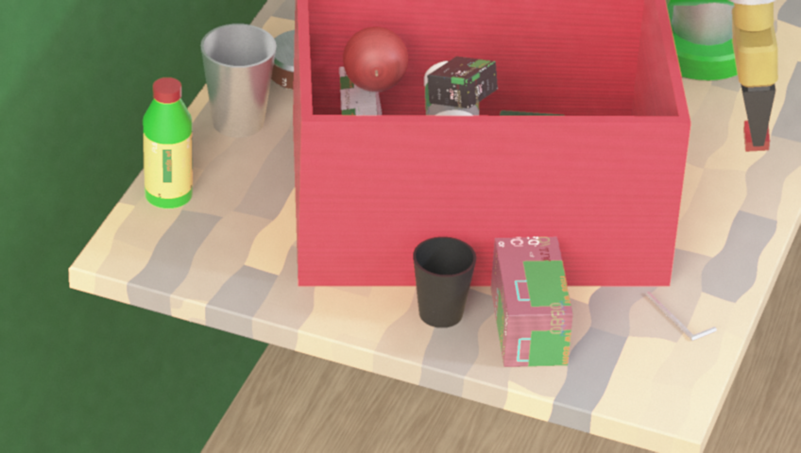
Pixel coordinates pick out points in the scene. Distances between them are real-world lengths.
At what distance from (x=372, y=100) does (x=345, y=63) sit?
2.03 inches

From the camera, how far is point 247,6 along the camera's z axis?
3.766m

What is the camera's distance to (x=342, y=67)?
3.182 metres

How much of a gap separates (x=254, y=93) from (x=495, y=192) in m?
0.365

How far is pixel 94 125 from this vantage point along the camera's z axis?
334.7 cm

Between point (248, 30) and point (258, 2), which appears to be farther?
point (258, 2)

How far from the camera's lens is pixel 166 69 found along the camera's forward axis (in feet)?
11.585

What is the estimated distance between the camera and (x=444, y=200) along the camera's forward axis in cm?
297.7

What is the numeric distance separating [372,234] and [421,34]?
0.988ft

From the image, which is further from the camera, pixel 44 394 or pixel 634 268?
pixel 44 394

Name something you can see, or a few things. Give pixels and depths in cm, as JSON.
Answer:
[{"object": "bottle", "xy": [167, 147], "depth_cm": 308.2}, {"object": "hex key", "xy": [678, 322], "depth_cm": 301.3}]

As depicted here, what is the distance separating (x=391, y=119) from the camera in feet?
9.554

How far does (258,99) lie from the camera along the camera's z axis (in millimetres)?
3210

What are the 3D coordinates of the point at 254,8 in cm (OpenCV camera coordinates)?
(-19.4, -29.0, 379.4)

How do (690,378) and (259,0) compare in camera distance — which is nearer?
(690,378)

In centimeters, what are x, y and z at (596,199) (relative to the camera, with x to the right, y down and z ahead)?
(20.5, -2.8, 298.6)

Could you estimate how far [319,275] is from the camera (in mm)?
3033

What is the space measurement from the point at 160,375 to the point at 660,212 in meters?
1.024
